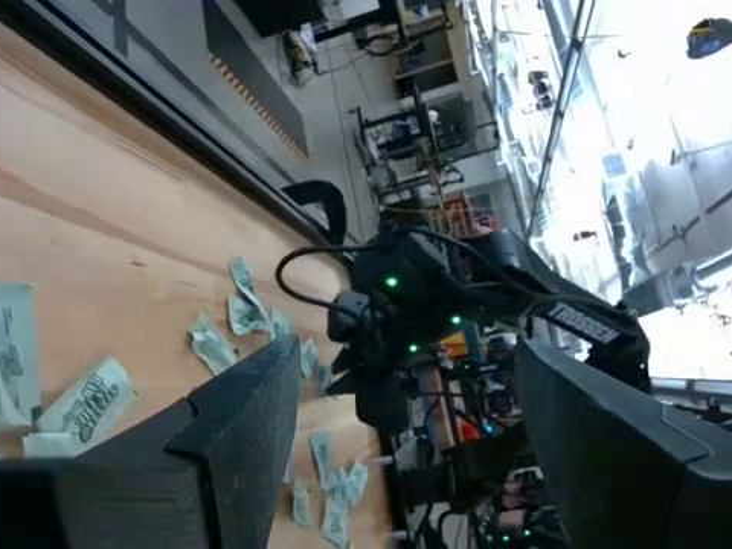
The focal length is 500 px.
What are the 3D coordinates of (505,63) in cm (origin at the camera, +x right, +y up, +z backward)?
(120.4, 182.2, -424.8)

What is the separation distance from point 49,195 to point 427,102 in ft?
14.261

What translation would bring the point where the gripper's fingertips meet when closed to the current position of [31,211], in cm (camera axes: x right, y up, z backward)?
(-17.5, 5.1, -13.2)

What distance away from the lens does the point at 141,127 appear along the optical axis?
13.70 inches

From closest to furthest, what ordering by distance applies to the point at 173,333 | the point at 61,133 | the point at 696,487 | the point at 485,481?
the point at 696,487, the point at 61,133, the point at 173,333, the point at 485,481

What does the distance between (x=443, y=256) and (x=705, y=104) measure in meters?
3.604

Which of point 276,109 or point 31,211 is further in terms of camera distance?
point 276,109

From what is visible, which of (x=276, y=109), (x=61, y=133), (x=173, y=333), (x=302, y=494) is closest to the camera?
(x=61, y=133)

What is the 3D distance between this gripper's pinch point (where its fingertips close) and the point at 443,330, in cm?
38.8

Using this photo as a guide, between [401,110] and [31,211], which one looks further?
[401,110]

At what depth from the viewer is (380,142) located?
14.826 feet

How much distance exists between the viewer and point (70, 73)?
0.958ft

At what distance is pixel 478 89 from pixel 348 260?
157.85 inches

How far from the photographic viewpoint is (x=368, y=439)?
704 mm

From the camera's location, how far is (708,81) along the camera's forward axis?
3083mm

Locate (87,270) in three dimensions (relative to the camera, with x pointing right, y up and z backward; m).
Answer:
(-0.151, 0.002, -0.268)

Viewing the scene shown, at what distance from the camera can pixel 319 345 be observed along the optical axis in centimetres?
60.4

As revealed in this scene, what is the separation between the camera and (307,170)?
3.551 meters

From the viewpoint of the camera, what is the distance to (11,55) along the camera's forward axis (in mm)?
253

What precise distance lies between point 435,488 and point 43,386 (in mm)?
641

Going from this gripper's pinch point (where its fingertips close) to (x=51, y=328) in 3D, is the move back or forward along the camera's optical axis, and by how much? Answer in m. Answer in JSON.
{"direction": "forward", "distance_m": 0.127}

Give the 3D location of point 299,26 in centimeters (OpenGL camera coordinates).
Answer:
(-43.7, 163.5, -326.4)

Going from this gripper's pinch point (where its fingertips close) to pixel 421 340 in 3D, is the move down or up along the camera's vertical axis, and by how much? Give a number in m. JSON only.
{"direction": "down", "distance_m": 0.047}

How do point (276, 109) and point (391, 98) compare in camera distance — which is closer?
point (276, 109)

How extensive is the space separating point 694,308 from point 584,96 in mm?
1878

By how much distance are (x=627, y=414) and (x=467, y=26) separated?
15.898 ft

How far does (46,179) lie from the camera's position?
10.07 inches
